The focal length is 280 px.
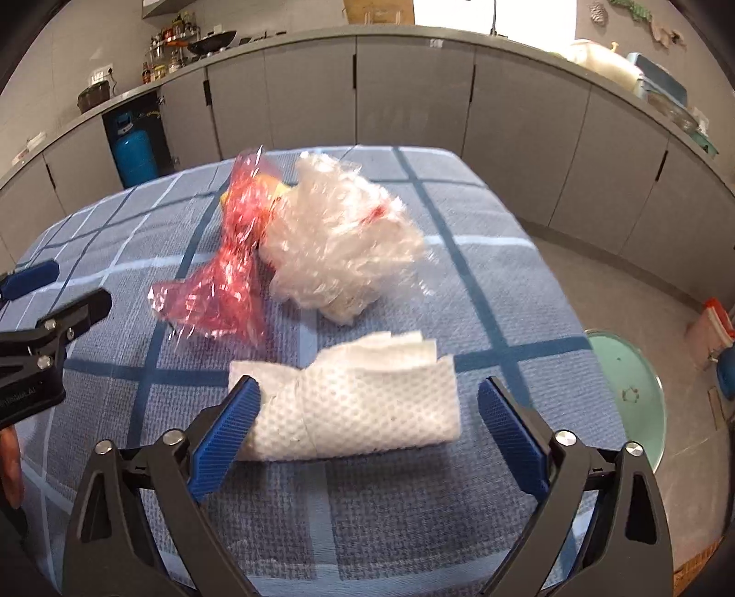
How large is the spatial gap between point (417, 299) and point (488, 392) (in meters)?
0.082

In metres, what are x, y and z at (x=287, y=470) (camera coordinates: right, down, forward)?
(-0.035, 0.073, 0.104)

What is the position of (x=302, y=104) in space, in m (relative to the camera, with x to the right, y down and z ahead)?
(-0.275, -0.828, 0.963)

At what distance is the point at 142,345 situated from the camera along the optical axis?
0.142 metres

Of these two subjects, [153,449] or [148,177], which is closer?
[153,449]

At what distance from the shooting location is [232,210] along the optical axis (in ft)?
0.500

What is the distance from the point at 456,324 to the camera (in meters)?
0.158

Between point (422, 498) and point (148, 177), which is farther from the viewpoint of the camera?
point (148, 177)

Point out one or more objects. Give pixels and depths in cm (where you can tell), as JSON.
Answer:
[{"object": "red plastic wrapper", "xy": [229, 280], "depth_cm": 12.9}, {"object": "folded white paper towel", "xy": [354, 403], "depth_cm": 10.6}, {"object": "crumpled clear plastic bag", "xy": [340, 248]}, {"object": "blue checked tablecloth", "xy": [414, 528], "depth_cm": 8.6}, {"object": "green round bin", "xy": [634, 395]}]

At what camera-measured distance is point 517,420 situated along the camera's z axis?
0.252 feet

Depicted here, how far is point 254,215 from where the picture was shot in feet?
0.502

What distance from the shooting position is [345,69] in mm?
804

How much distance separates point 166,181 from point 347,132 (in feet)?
2.932

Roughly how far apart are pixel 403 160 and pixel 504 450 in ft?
1.085

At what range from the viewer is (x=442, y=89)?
76.5cm

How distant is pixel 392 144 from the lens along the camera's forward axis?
99.6 centimetres

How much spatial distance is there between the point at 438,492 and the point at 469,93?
1.078 m
